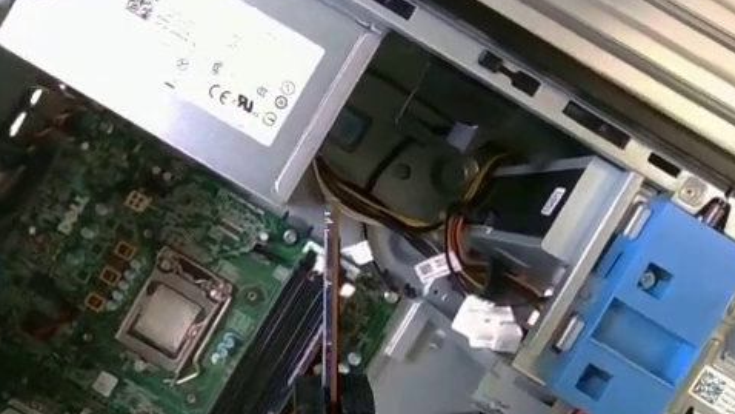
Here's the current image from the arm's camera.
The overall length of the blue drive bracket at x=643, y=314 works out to 80 mm.
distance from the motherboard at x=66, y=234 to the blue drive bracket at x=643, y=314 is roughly 310 mm
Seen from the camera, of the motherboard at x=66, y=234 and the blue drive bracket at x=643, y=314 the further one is the motherboard.
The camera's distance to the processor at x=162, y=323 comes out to 373 mm.
